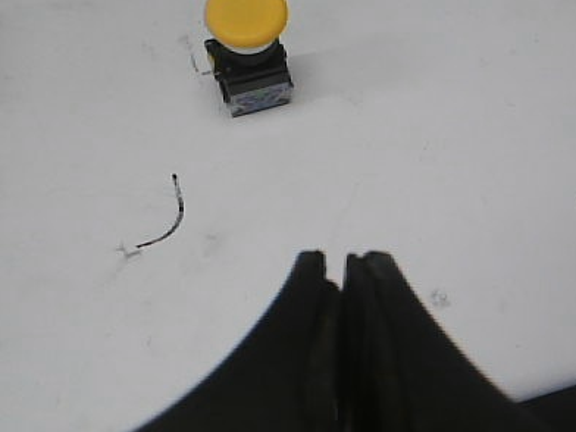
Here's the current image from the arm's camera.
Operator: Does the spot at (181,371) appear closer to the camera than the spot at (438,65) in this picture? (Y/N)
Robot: Y
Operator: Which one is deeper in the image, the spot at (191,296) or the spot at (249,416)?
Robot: The spot at (191,296)
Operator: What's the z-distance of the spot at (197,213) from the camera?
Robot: 36.9 cm
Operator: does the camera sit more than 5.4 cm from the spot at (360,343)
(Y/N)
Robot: Y
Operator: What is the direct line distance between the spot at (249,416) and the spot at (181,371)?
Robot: 27.8 cm
